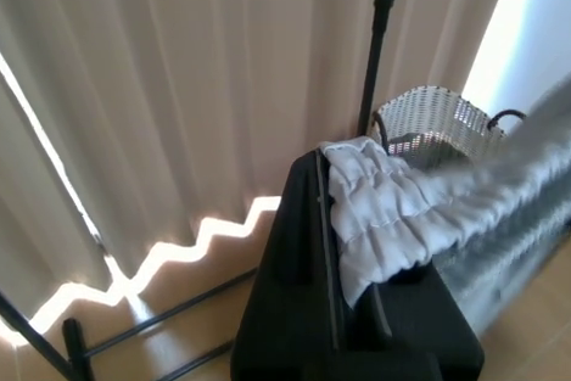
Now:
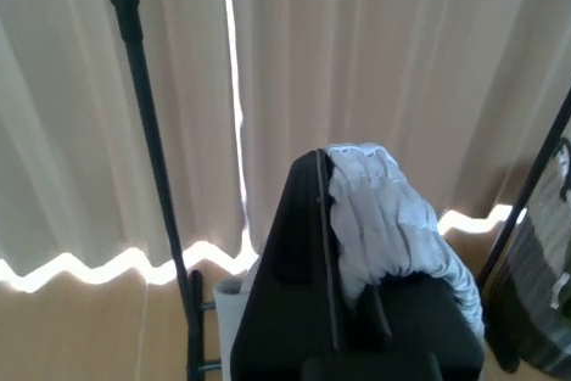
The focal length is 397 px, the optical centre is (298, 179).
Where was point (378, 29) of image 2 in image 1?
[180, 41]
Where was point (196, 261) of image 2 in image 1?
[66, 305]
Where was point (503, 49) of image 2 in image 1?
[309, 33]
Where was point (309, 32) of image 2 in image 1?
[106, 59]
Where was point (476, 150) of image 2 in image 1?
[313, 124]
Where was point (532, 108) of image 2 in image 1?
[351, 77]
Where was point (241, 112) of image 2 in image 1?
[59, 159]
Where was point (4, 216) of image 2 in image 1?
out of view
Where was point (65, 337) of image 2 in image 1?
out of view
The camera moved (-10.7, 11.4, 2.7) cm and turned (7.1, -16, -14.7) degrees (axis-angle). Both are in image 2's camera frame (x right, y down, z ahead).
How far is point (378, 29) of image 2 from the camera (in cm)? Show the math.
Match in image 1: (180, 41)
Lens distortion: small
Corrected for the turn = (180, 41) rotated by (-7.1, 16, 14.7) degrees = (325, 87)
Shift in y = 87 - 29 = 58 px
Pixels from centre = 87 - 179 = -92 px
Depth = (focal length × move down - pixels from centre × move ahead) / shift = (397 × 11.4 - (-92) × 2.7) / 58 = (4525.8 - (-248.4)) / 58 = 4774.2 / 58 = 82.3 cm
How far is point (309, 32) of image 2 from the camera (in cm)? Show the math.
Match in image 1: (106, 59)
Lens distortion: small
Corrected for the turn = (106, 59) rotated by (-7.1, 16, 14.7) degrees = (258, 91)
Shift in y = 91 - 32 = 59 px
Pixels from centre = 91 - 179 = -88 px
Depth = (focal length × move down - pixels from centre × move ahead) / shift = (397 × 11.4 - (-88) × 2.7) / 59 = (4525.8 - (-237.6)) / 59 = 4763.4 / 59 = 80.7 cm
